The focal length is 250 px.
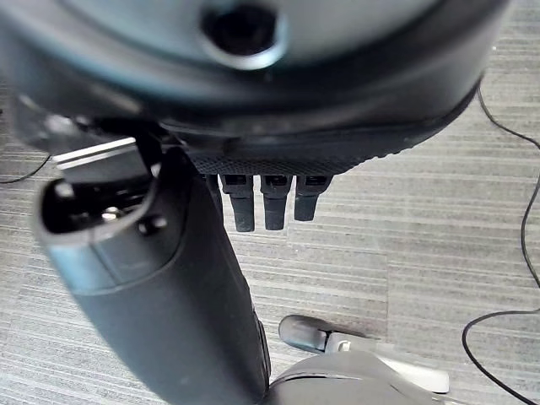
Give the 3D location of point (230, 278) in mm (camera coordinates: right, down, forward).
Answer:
(-12, 20, 78)

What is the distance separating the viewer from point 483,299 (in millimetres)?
551

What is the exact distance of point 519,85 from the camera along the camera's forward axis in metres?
0.62

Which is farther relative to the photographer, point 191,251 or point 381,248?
point 381,248

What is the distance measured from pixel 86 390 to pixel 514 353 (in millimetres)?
1070

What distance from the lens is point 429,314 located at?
22.33 inches

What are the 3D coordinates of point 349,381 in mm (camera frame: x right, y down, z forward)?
(45, 96, 144)

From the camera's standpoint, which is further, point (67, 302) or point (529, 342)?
point (67, 302)

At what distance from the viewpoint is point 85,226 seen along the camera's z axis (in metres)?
0.05

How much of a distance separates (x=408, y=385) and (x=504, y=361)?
0.58 metres

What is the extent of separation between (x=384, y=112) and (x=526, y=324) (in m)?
0.74

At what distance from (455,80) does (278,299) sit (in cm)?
64.7

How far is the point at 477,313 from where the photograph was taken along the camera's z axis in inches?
21.58

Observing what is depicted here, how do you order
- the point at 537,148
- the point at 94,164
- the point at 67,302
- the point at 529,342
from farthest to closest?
the point at 67,302 → the point at 537,148 → the point at 529,342 → the point at 94,164

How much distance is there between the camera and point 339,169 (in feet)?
0.29

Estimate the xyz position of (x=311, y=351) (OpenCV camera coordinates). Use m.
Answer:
(0.098, 0.326, 0.593)

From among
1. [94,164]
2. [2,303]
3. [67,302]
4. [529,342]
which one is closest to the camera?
[94,164]

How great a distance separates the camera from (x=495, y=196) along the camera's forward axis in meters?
0.59

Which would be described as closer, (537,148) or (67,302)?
(537,148)

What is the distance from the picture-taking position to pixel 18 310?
0.86 meters

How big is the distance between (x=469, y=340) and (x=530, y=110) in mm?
562

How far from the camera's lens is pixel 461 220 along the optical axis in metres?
0.59

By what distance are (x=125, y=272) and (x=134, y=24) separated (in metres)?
0.05
